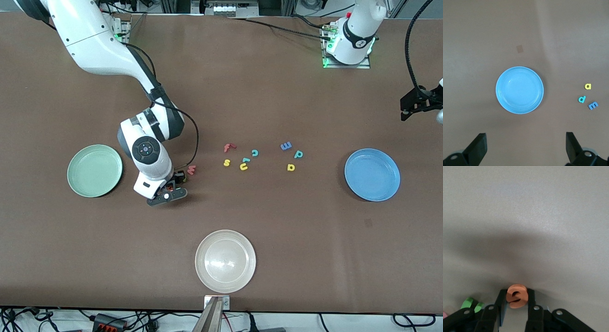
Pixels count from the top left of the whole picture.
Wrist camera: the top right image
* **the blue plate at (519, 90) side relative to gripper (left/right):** left
